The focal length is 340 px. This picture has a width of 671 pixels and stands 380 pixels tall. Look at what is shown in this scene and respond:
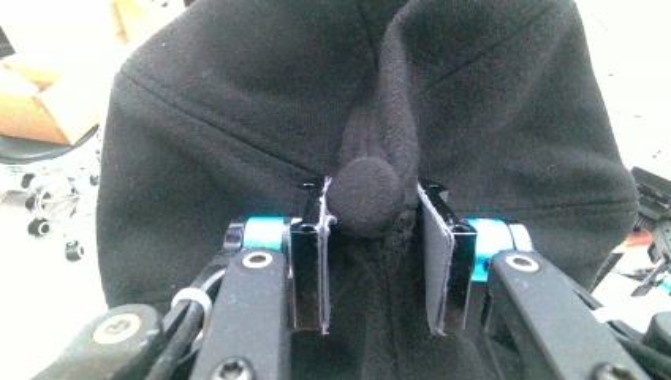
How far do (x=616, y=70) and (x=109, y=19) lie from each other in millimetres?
3865

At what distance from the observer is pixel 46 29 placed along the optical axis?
6.650 feet

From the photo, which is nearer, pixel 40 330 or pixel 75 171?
pixel 40 330

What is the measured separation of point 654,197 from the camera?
334 millimetres

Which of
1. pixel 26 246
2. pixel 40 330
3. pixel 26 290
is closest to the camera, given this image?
pixel 40 330

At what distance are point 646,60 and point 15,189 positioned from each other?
3858mm

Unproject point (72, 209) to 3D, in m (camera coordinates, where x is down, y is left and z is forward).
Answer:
(0.076, 1.026, 1.324)

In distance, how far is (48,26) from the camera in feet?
6.64

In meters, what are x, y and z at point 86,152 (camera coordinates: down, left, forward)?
(-0.121, 0.810, 1.105)

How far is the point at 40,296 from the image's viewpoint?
3.709 ft

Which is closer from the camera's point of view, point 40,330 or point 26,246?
point 40,330

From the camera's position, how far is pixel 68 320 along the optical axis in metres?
1.08

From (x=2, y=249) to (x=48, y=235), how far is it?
137 mm

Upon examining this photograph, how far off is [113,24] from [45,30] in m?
0.47

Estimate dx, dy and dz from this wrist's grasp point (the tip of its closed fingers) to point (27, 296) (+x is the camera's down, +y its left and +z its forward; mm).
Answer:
(345, 1028, 1014)

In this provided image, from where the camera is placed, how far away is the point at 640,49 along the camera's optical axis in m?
2.52

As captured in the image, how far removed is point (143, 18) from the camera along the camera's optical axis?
2390mm

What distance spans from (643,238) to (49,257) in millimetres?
1636

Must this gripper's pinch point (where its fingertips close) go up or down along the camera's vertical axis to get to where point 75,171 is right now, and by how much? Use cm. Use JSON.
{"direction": "up", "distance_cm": 7.7}

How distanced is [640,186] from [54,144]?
55.12 inches

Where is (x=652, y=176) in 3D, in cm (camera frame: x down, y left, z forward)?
(-1.3, -29.4, 31.7)

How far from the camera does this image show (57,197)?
52.39 inches

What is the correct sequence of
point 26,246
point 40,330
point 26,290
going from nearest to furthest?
1. point 40,330
2. point 26,290
3. point 26,246

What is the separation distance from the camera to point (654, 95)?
2476 millimetres

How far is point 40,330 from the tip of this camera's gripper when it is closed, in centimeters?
138.4

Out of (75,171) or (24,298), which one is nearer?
(24,298)
